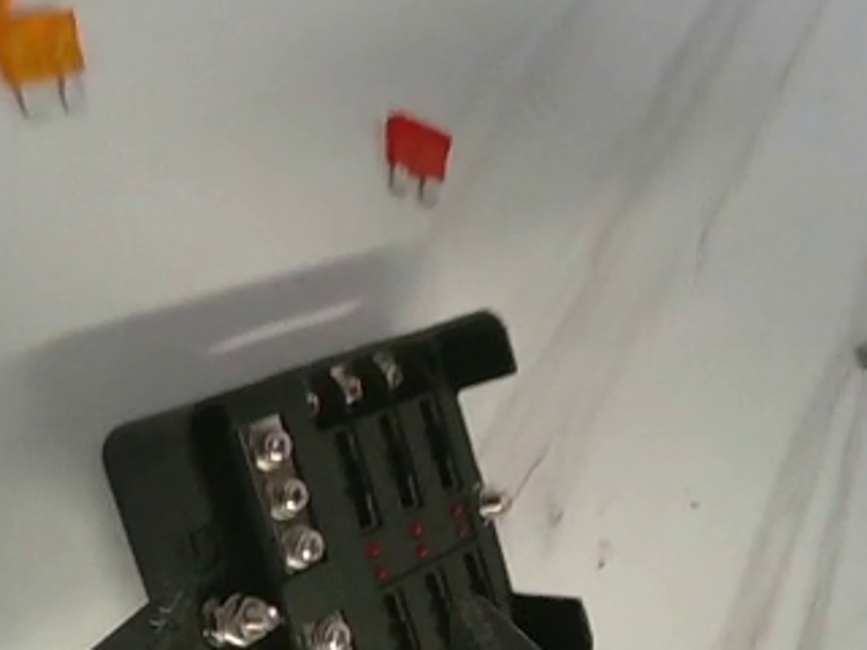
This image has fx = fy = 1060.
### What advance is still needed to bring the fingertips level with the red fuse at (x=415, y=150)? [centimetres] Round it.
15

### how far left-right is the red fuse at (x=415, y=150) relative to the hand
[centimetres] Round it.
right 3

